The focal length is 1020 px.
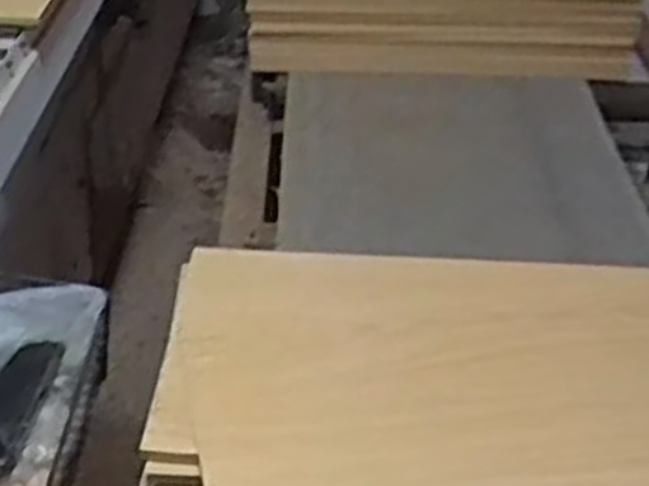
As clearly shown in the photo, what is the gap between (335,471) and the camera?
603 millimetres

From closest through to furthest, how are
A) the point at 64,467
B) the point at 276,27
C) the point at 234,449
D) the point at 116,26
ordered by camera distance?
the point at 234,449, the point at 64,467, the point at 276,27, the point at 116,26

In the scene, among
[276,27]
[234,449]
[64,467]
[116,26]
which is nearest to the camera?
[234,449]

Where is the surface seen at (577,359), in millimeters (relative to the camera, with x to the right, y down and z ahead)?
(160, 76, 707)

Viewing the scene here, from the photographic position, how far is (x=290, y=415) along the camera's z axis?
639mm

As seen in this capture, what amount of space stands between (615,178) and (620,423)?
0.767 metres

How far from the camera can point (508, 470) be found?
2.018 feet

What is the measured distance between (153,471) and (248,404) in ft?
0.240

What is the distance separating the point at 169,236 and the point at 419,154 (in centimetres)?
129.1

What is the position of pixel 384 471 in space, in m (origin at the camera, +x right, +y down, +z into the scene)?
(0.033, 0.132, 0.604)

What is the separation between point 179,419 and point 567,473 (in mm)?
224

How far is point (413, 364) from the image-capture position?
69.0 cm

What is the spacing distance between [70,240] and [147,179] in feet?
2.565

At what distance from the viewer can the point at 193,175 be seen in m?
2.623

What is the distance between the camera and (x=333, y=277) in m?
0.781

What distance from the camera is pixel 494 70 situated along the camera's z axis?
5.235 ft

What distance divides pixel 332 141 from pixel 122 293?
0.975 m

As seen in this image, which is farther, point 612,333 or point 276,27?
point 276,27

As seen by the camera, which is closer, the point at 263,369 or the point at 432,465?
the point at 432,465

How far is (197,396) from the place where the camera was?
2.103 ft

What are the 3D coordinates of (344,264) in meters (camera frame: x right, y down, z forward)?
(0.014, 0.017, 0.804)

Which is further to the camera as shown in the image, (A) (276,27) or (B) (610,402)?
(A) (276,27)

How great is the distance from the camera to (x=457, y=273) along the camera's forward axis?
0.789 meters
